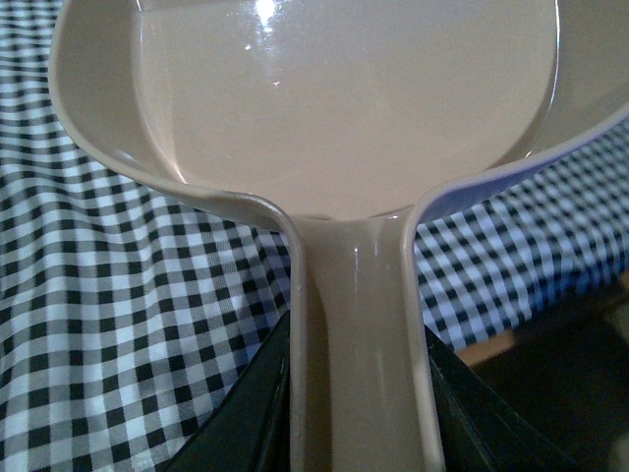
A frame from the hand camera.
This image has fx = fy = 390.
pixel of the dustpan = (x=344, y=109)
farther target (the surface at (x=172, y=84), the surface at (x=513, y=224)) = The surface at (x=513, y=224).
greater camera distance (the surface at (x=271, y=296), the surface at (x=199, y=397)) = The surface at (x=271, y=296).
